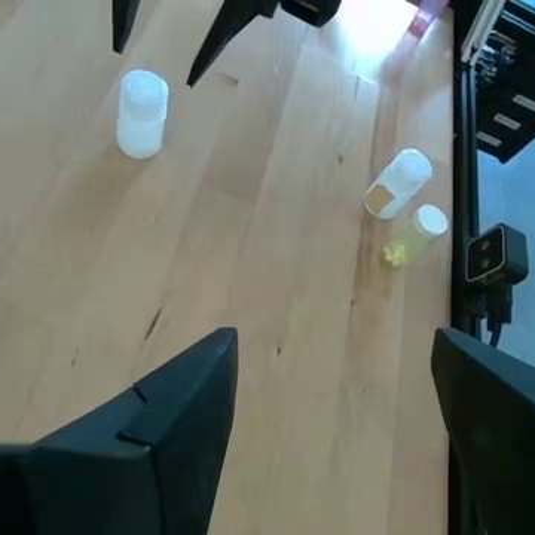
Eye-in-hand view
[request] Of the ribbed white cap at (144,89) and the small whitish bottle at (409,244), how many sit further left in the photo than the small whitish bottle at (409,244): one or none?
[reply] One.
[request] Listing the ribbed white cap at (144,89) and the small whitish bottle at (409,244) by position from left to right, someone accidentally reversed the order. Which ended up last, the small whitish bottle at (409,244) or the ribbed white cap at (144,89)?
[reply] The ribbed white cap.
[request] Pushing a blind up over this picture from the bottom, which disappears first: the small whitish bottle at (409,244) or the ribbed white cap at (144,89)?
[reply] The small whitish bottle.
